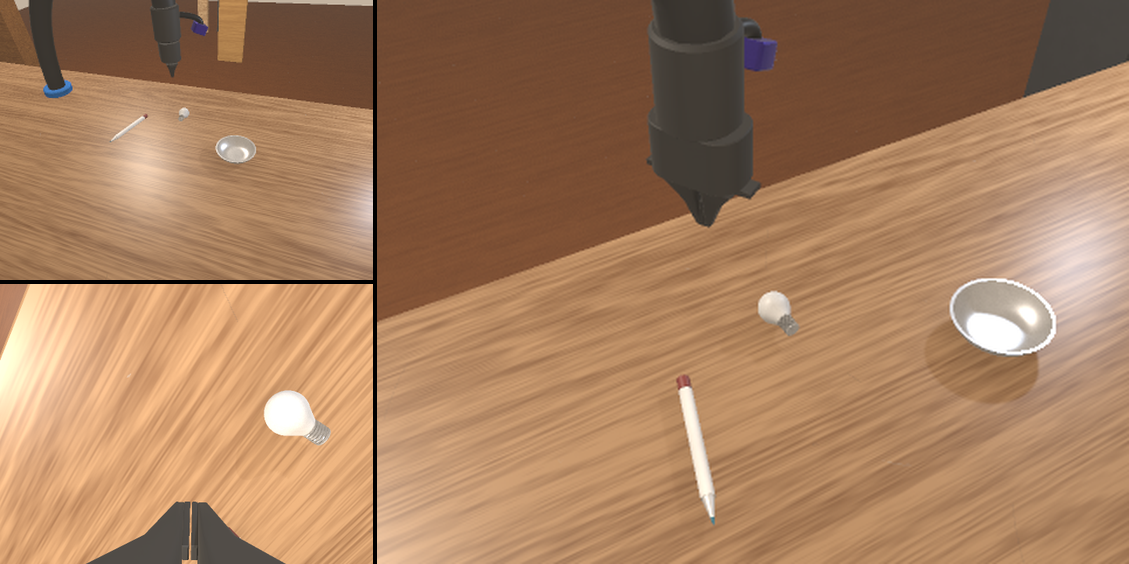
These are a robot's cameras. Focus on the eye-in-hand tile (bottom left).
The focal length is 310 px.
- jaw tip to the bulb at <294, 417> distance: 0.095 meters.
